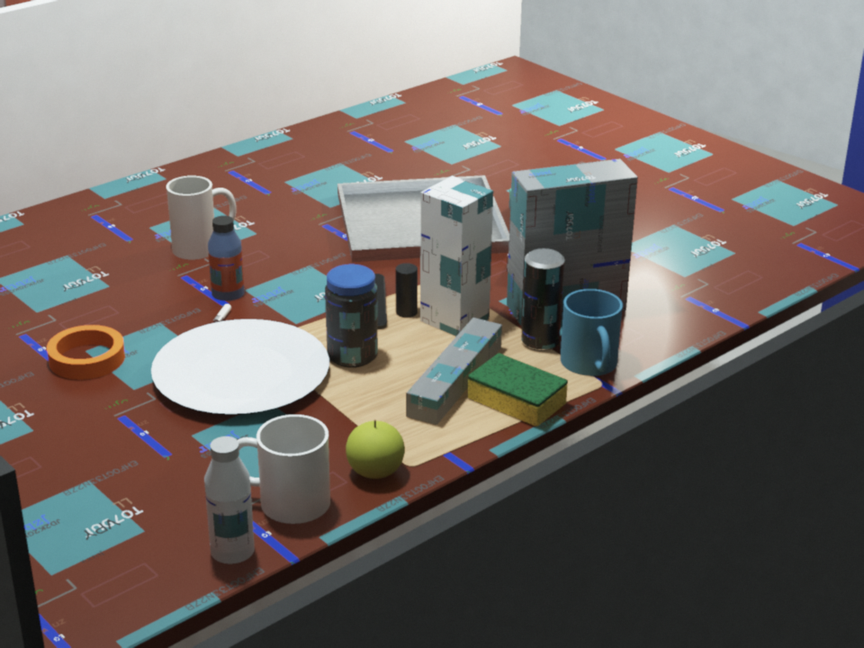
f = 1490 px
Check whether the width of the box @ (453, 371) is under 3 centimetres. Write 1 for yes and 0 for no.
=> 0
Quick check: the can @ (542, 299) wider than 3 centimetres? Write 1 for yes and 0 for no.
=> 1
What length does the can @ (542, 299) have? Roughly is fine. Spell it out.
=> fourteen centimetres
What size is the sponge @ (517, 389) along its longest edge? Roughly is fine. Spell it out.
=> twelve centimetres
